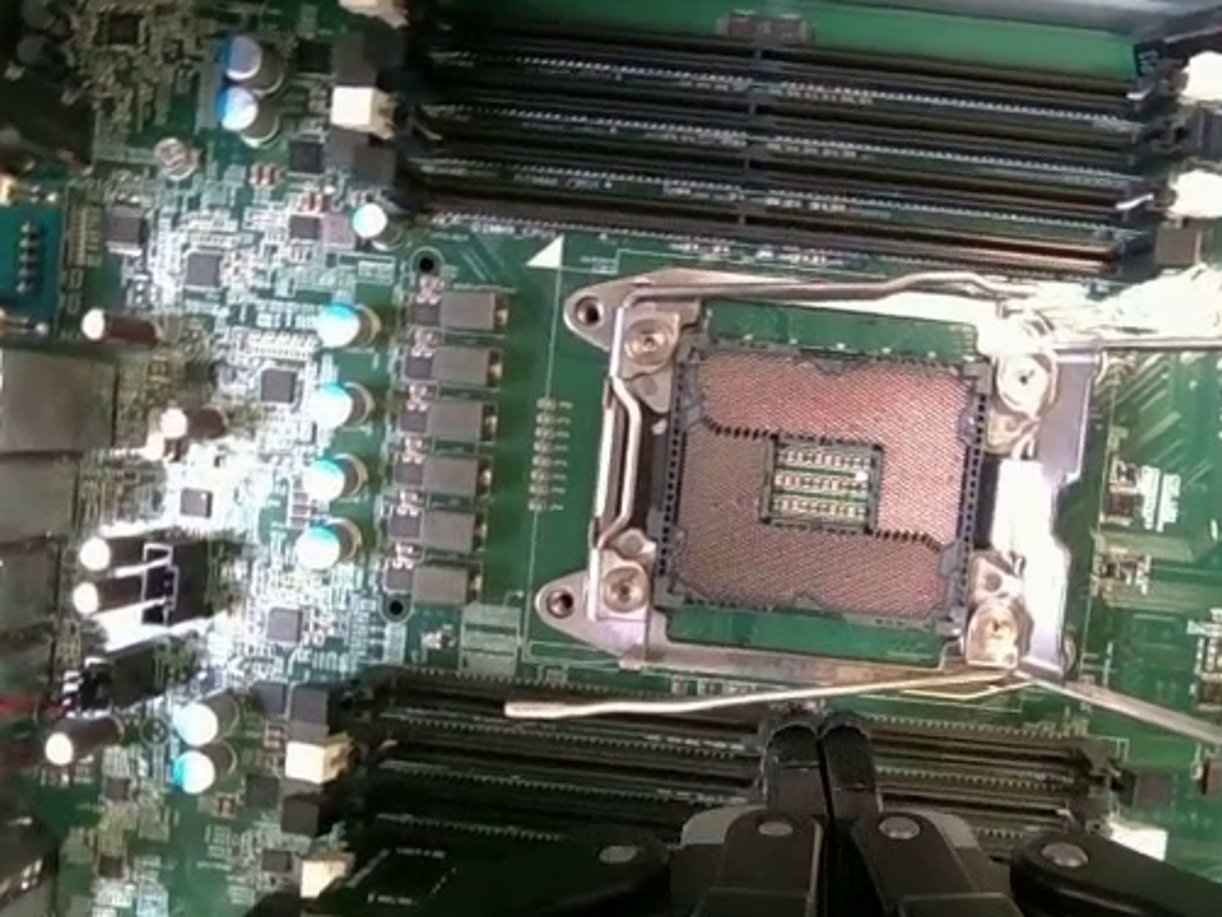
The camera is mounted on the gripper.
**Question:** At what distance from the camera does the bare CPU socket at pixel x=798, y=488 appear?
**Answer:** 18.3 cm

**Question:** The bare CPU socket at pixel x=798, y=488: how wide?
**Answer:** 5.8 cm

